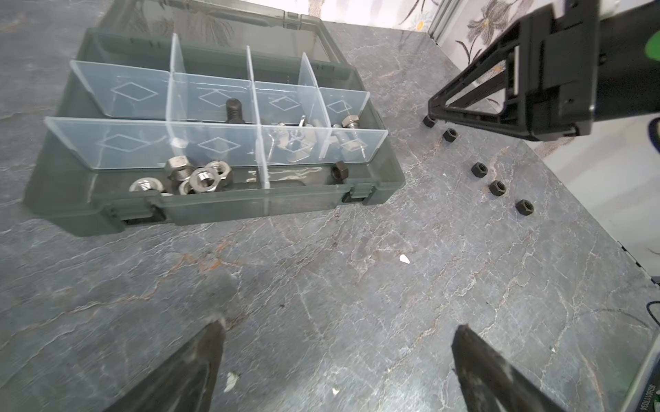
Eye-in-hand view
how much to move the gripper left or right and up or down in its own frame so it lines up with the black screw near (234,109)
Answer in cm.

left by 10.5 cm; up by 6.2 cm

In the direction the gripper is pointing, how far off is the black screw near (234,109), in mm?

approximately 197 mm

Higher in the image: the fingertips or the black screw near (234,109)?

the black screw near (234,109)

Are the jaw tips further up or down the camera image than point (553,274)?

down

